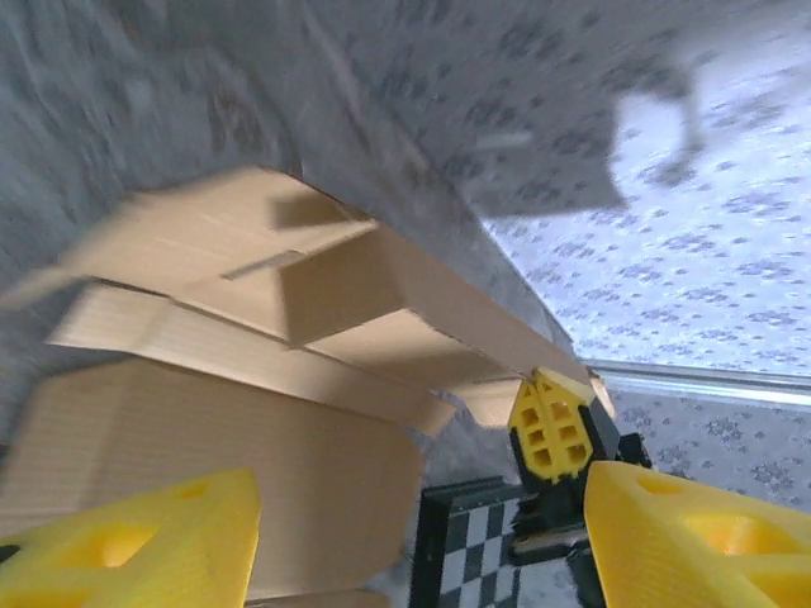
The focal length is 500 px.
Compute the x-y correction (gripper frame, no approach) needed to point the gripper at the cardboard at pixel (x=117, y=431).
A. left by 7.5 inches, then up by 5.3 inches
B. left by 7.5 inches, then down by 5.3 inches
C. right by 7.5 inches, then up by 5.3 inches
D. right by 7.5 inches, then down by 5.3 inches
B. left by 7.5 inches, then down by 5.3 inches

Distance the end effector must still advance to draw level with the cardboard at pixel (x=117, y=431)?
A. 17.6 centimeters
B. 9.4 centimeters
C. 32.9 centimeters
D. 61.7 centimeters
A. 17.6 centimeters

